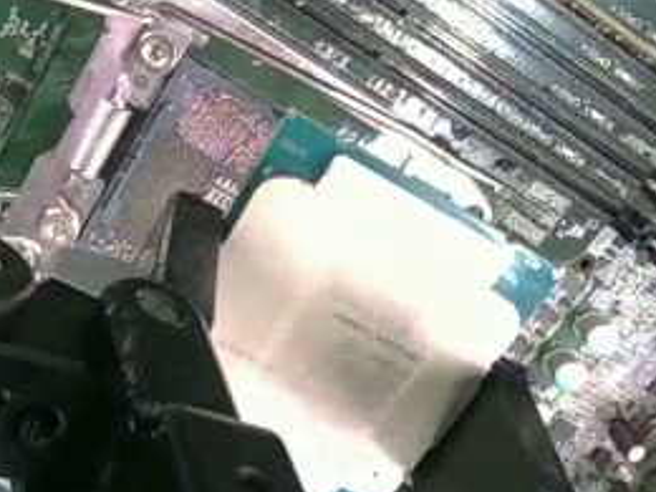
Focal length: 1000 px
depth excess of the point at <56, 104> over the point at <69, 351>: 11.7 centimeters.
